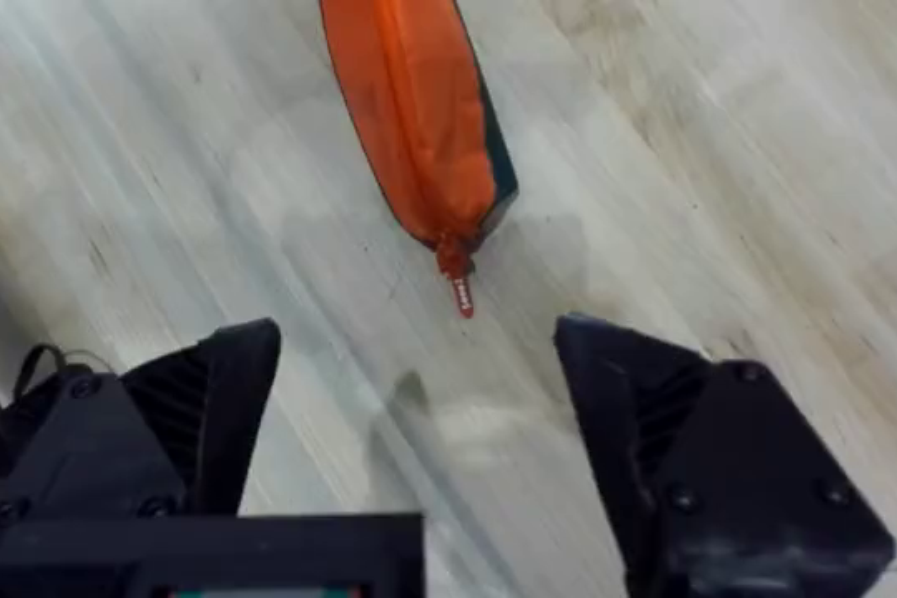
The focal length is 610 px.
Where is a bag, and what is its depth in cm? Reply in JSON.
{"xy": [416, 100], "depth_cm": 30.4}
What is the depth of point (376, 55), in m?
0.313
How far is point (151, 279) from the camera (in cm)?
41.1
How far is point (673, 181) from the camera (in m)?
0.368
